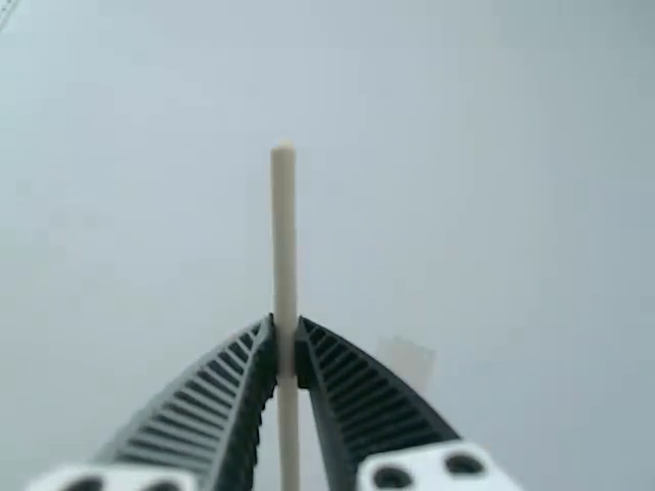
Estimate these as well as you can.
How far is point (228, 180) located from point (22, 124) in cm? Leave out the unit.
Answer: 21.4
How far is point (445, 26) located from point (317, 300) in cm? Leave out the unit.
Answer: 37.8
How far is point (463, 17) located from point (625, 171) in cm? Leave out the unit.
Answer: 27.4
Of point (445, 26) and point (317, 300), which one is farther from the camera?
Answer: point (445, 26)
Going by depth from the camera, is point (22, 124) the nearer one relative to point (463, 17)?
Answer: Yes
